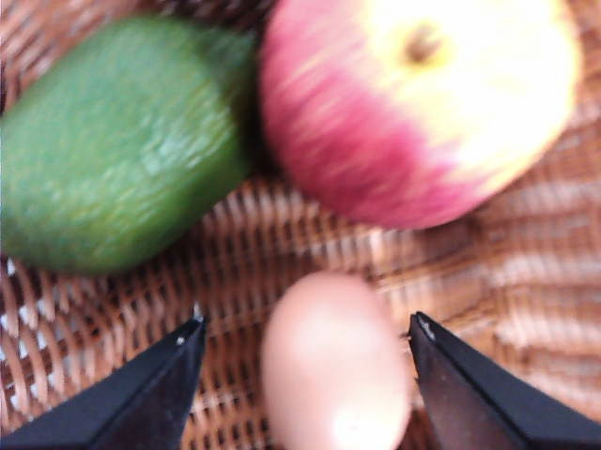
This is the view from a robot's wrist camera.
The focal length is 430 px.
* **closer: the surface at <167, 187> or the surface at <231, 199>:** the surface at <167, 187>
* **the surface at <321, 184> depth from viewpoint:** 0.094 m
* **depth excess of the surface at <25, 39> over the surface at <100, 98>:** 0.037 m
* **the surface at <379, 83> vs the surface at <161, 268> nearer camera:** the surface at <379, 83>
